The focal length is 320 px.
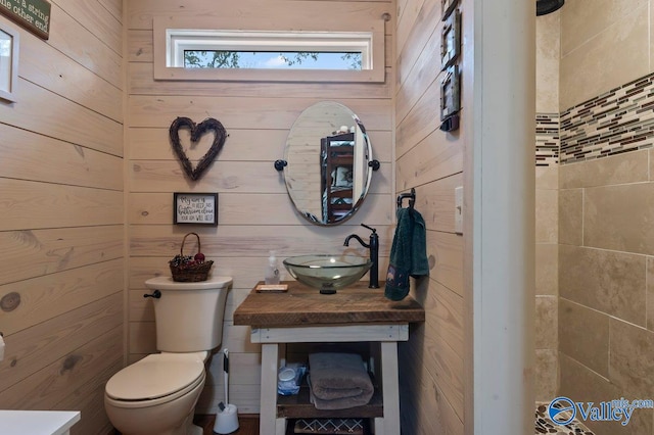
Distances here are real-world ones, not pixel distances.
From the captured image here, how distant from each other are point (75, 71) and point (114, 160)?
18.4 inches

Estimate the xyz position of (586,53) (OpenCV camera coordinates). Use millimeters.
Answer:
(1162, -736, 1453)

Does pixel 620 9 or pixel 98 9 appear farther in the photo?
pixel 98 9

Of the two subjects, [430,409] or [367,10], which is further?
[367,10]

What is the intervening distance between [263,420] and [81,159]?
1.43 metres

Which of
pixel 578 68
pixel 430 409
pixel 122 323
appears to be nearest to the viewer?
pixel 430 409

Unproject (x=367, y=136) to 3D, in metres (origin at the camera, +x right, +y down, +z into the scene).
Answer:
(0.24, -0.48, 1.90)

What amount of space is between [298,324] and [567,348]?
1299mm

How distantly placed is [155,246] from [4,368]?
2.81 feet

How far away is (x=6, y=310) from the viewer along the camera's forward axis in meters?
1.15

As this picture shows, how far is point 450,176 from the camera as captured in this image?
1020 mm

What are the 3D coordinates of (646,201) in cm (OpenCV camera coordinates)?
(118, -6, 120)

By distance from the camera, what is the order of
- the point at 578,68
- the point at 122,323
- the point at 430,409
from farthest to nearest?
1. the point at 122,323
2. the point at 578,68
3. the point at 430,409

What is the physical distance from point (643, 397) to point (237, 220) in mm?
1946

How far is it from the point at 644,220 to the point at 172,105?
229 centimetres

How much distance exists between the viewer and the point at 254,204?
1.91m

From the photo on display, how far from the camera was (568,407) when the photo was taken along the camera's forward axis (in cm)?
155

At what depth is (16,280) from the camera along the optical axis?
1.18 meters

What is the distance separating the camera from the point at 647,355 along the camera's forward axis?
1.18 metres

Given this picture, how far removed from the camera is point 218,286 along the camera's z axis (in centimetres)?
175

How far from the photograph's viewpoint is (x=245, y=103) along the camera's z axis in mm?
1898

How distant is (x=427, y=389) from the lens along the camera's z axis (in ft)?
4.12

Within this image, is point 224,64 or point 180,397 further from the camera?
point 224,64
